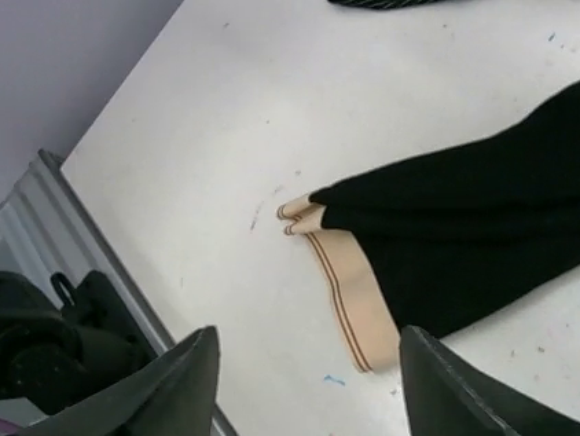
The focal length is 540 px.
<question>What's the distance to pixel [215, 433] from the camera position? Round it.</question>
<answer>39cm.</answer>
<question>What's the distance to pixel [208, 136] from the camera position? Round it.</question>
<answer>50cm.</answer>
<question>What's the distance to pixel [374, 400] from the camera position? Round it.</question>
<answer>34cm.</answer>
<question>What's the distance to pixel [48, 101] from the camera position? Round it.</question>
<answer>60cm.</answer>
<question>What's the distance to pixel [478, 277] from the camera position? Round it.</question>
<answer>32cm.</answer>
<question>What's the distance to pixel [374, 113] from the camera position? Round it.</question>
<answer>41cm.</answer>
